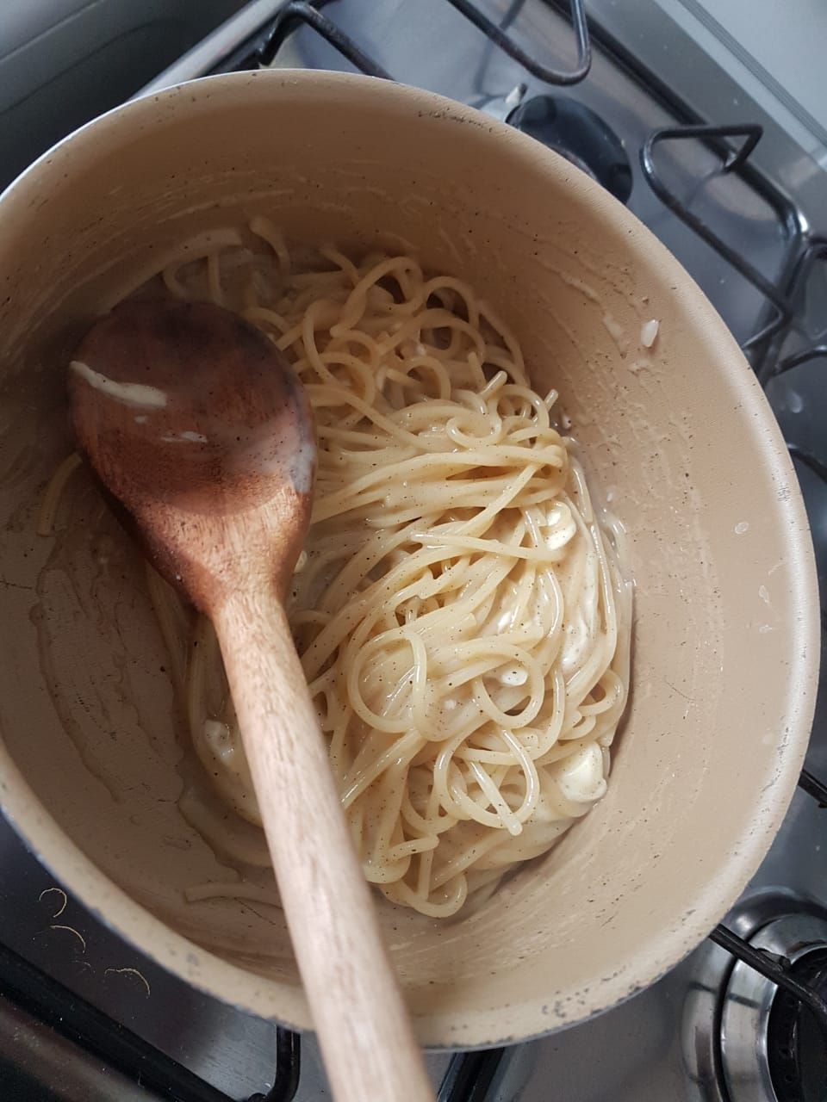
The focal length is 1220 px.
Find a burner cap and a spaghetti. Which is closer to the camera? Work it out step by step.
Burner cap: at (577, 139), depth ≈ 38.6 cm
Spaghetti: at (425, 577), depth ≈ 33.6 cm
Comparison: 33.6 < 38.6
Closer to the camera: spaghetti
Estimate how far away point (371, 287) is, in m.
0.351
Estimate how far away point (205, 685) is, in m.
0.321
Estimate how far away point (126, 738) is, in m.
0.307
